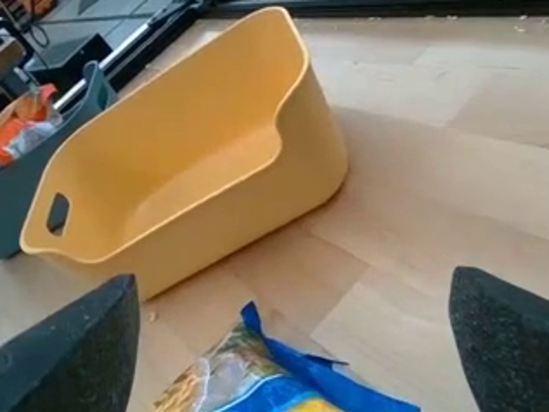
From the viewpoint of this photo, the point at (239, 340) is 252 mm away.
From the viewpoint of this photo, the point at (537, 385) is 79 mm away.
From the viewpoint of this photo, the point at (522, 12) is 363 mm away.
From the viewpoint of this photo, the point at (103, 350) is 83 mm away.
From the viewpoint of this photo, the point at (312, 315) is 282 mm away.
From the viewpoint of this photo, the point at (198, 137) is 437 mm away.
